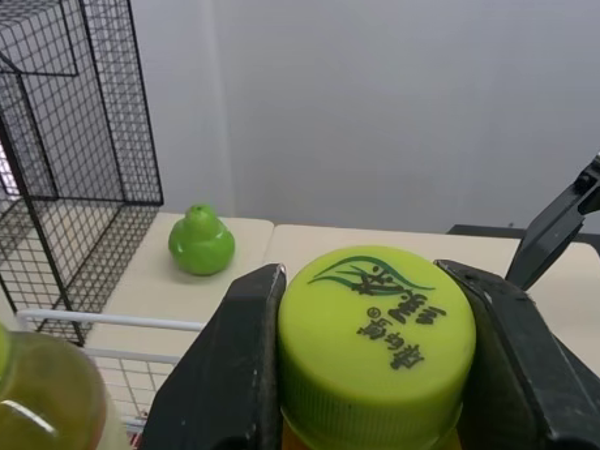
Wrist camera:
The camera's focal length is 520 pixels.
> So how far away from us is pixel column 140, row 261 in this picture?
about 605 mm
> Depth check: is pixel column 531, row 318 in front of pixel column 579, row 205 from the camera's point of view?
yep
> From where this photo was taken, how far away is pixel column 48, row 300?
about 547 mm
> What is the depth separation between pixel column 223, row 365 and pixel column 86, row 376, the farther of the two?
about 94 mm
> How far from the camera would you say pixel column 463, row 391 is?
about 77 mm
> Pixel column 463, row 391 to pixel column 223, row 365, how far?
about 37 mm
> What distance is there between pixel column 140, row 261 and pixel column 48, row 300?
about 104 mm
